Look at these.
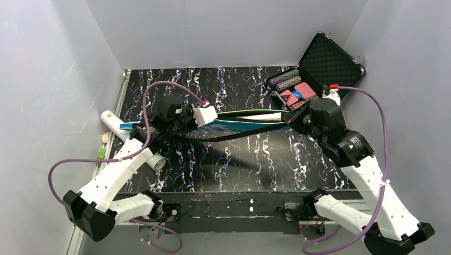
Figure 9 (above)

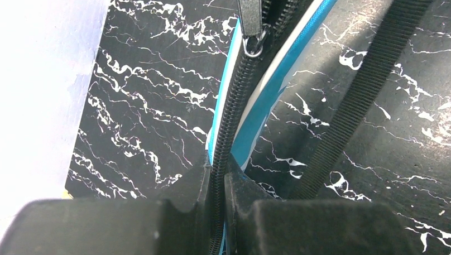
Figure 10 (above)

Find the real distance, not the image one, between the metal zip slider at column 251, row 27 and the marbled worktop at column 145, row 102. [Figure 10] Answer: About 0.445m.
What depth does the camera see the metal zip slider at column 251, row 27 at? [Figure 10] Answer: About 0.081m.
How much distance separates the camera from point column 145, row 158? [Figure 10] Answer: About 0.498m.
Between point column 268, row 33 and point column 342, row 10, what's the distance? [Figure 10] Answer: About 0.293m.
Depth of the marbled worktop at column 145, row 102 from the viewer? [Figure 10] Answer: About 0.491m.
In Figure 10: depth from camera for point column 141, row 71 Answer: About 0.493m.
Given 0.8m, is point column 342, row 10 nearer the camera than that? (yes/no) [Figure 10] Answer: Yes.
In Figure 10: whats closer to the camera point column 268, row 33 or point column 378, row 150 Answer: Point column 268, row 33.
